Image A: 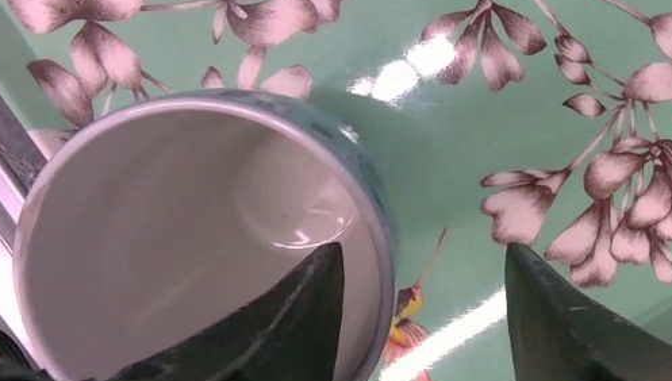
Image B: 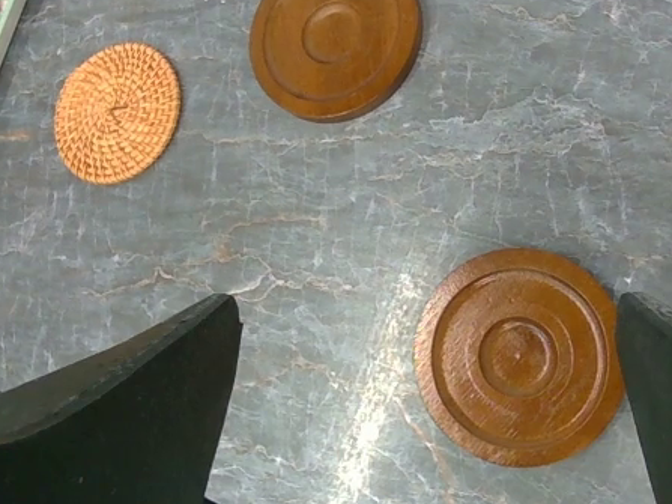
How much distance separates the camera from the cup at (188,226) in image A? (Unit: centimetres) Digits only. 17.7
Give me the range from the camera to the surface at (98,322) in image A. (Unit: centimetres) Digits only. 14.3
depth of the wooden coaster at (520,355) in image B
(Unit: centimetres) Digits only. 32.3
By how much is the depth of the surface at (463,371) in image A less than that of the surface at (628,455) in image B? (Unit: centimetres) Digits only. 7.1
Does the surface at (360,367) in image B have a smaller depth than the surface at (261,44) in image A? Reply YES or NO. NO
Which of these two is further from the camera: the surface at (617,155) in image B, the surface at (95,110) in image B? surface at (95,110) in image B
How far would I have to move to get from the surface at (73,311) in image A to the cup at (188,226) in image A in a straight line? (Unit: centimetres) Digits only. 4.5
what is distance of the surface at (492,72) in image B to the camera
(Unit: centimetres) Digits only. 35.5
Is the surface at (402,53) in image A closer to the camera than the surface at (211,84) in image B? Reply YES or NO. YES
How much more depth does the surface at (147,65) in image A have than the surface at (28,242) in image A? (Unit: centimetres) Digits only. 10.7
